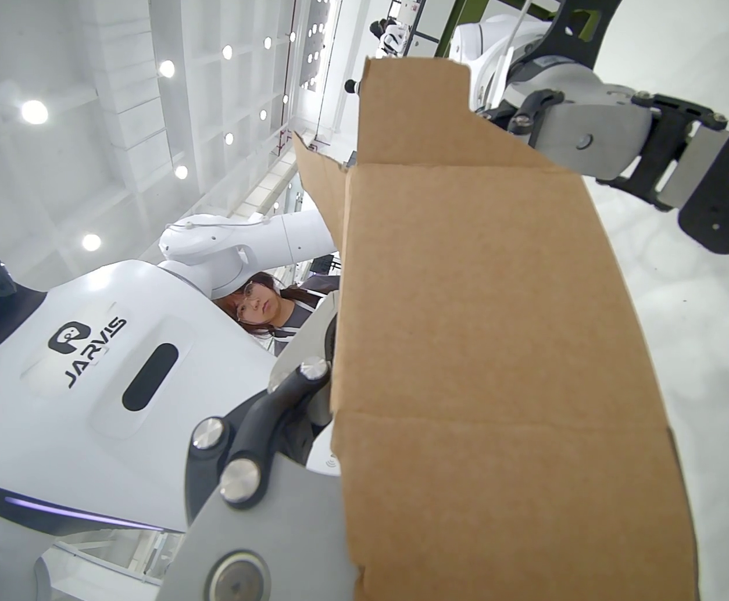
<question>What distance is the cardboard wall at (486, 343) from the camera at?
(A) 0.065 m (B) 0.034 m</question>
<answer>A</answer>
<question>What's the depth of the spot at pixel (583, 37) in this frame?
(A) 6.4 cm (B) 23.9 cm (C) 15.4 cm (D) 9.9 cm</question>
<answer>C</answer>
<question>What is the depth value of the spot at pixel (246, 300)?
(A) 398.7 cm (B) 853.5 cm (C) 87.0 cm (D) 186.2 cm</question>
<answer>C</answer>
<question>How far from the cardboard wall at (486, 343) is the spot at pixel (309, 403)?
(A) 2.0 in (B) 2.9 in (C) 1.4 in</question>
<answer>A</answer>
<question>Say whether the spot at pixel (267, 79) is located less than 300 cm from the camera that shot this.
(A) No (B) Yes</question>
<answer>A</answer>
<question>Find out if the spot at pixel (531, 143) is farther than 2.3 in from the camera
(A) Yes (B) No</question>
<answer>A</answer>
